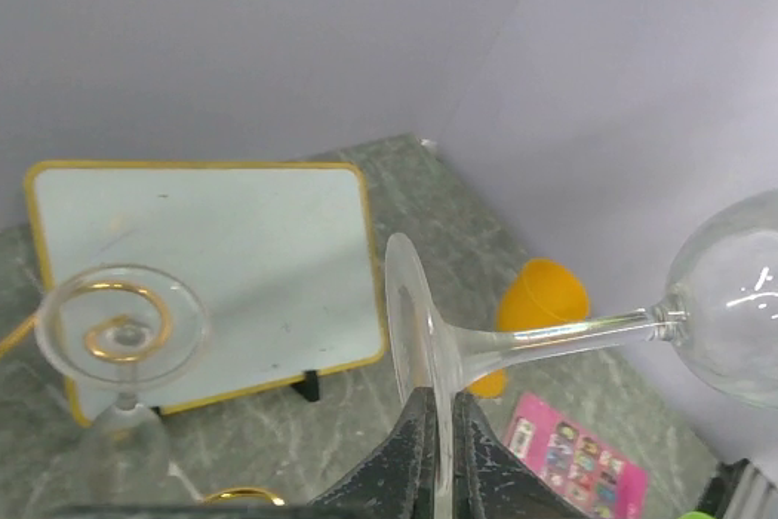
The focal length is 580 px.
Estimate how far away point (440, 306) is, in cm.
75.7
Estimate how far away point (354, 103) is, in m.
0.771
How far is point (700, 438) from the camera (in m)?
0.910
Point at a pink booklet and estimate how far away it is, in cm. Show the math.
Position in the image: (592, 475)
Edges: (513, 418), (640, 510)
Apparent size = sqrt((640 - 513)**2 + (510 - 418)**2) = 157 px
Real size ~ 19.6 cm
Depth = focal length * real size / apparent size = 580 * 19.6 / 157 = 72.4 cm
